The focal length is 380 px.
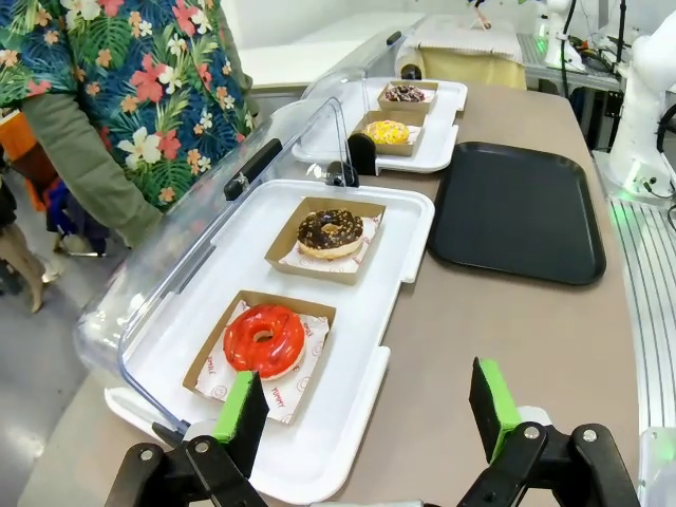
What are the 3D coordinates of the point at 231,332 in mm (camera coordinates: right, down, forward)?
(-129, 66, 414)

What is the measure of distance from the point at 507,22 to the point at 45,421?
3.61 meters

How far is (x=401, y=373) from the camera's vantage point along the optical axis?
39.9 centimetres

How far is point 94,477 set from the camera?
335mm

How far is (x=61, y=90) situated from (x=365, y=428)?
0.61 m

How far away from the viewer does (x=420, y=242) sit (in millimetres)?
498

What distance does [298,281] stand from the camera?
1.651 feet

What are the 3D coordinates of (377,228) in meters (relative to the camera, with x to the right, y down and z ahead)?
(0.045, -0.063, 0.533)

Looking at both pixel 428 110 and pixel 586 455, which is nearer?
pixel 586 455

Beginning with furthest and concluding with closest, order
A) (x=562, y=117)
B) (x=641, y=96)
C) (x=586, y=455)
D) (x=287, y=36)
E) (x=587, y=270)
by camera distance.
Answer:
(x=287, y=36) > (x=562, y=117) > (x=641, y=96) > (x=587, y=270) > (x=586, y=455)

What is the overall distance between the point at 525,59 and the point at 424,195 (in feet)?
5.81

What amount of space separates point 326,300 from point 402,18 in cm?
241.8

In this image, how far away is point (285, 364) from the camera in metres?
0.39

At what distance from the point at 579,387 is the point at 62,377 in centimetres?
205.8

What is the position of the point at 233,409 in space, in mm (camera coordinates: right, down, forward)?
(-37, 45, 116)

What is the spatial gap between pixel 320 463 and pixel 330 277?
0.750 feet

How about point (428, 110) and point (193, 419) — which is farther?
point (428, 110)

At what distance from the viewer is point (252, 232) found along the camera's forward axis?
58.7 centimetres

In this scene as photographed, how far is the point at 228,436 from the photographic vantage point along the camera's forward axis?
0.339 ft

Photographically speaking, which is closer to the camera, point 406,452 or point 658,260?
point 406,452

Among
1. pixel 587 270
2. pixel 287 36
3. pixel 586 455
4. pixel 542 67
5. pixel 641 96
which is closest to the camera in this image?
pixel 586 455

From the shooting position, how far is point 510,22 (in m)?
2.08

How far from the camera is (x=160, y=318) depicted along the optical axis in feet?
1.56
